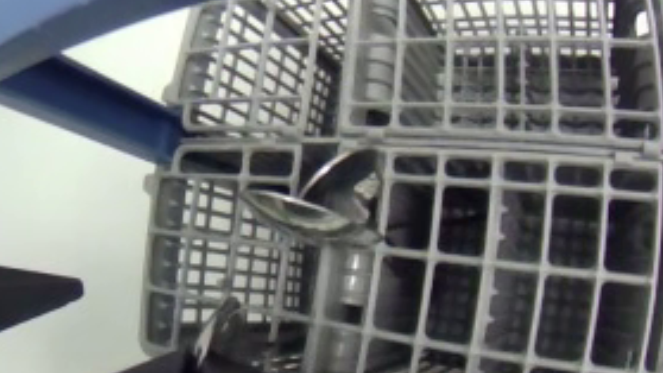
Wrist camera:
1. What depth does the camera see pixel (x=633, y=165) at, in m?
0.116
2. What depth does the camera see pixel (x=360, y=58) at, in m?
0.155
3. What depth does the camera see pixel (x=108, y=219) at, in m?
0.350
4. What depth does the camera see pixel (x=222, y=165) at, in m?
0.174
5. What depth does the camera see pixel (x=39, y=17) at, in m?
0.065
6. What depth does the camera see pixel (x=649, y=324) at, in m?
0.108
7. Along the viewing direction, how far away is pixel (x=124, y=262), in m?
0.335
